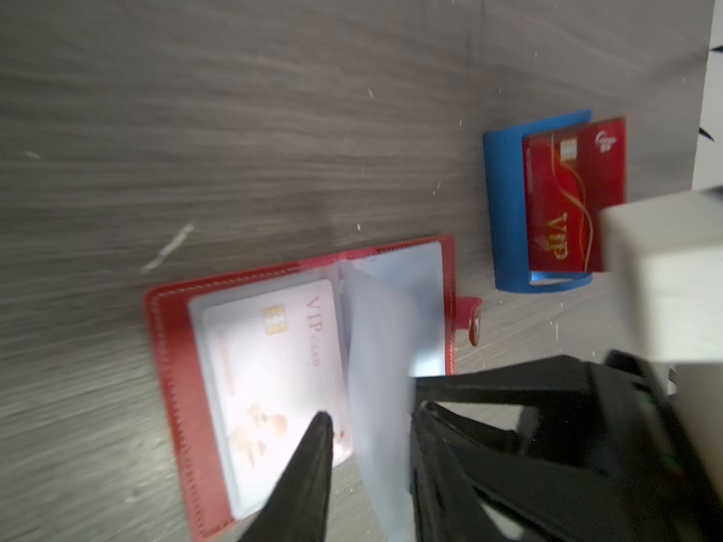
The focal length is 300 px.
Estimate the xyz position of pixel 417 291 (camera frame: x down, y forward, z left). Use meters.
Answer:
(0.011, 0.178, -0.033)

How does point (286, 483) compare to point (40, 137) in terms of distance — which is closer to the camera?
point (286, 483)

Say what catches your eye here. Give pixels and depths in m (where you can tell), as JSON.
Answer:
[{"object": "loose clear sleeve", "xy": [377, 366]}, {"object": "blue rack", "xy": [502, 211], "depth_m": 0.200}]

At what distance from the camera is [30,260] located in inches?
3.78

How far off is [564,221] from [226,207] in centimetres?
19.3

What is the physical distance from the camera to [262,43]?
0.396 feet

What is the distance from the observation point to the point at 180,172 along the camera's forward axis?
11.3cm

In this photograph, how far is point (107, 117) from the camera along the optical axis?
0.100 metres

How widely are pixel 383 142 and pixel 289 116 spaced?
0.050 meters

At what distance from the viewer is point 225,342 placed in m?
0.128

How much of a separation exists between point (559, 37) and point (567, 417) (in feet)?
0.842

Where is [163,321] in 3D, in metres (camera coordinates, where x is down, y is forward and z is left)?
(0.018, 0.117, 0.076)

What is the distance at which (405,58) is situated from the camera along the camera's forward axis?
0.157m

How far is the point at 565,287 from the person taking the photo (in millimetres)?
203

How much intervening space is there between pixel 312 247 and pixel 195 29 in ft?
0.291

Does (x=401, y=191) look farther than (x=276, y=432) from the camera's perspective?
Yes

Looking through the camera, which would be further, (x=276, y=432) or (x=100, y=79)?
(x=276, y=432)

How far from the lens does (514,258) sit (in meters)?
0.203
